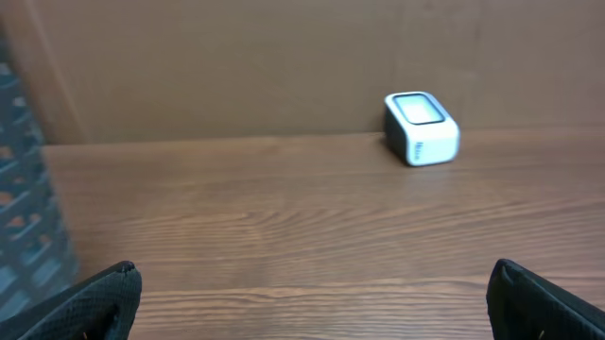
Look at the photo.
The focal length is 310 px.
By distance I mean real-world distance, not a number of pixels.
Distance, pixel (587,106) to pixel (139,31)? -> 0.896 metres
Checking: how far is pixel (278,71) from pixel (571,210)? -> About 0.506 metres, straight-line.
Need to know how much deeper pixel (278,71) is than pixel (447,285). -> My estimate is 0.294 metres.
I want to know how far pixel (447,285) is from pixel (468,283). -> They're about 0.021 metres apart.
